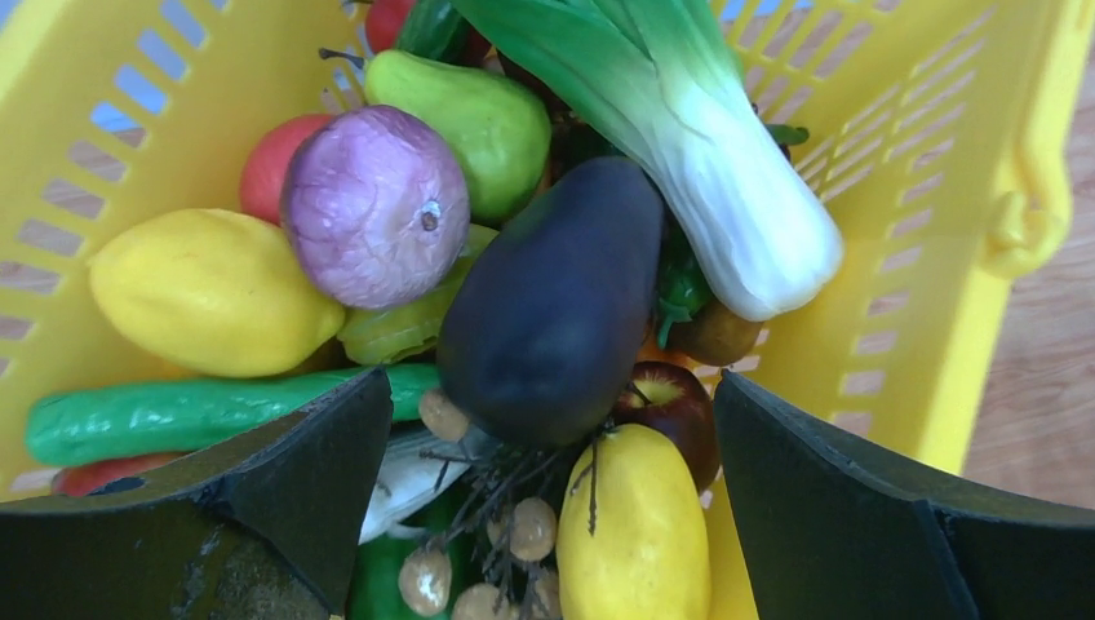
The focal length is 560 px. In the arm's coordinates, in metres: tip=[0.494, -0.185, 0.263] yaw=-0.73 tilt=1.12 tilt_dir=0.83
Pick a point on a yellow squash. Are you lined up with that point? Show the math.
Yellow squash: at (633, 567)
Where the gripper would land, going straight down: (550, 393)
Gap right in the image ≈ 0.029 m
Gap up in the image ≈ -0.058 m
Image right, in the arm's axes = (cos(yaw), sin(yaw)) = (cos(-0.73), sin(-0.73)) = (0.745, -0.667)
Image up, in the arm's axes = (-sin(yaw), cos(yaw)) = (0.667, 0.745)
Move = gap right × image right + gap up × image up = 0.029 × (0.745, -0.667) + (-0.058) × (0.667, 0.745) = (-0.017, -0.063) m
Target = tip + move = (0.494, -0.185) + (-0.017, -0.063) = (0.477, -0.248) m
Distance to move = √((-0.017)² + (-0.063)²) = 0.065 m
Lined up (within 0.02 m)? 0.065 ≥ 0.02, so no
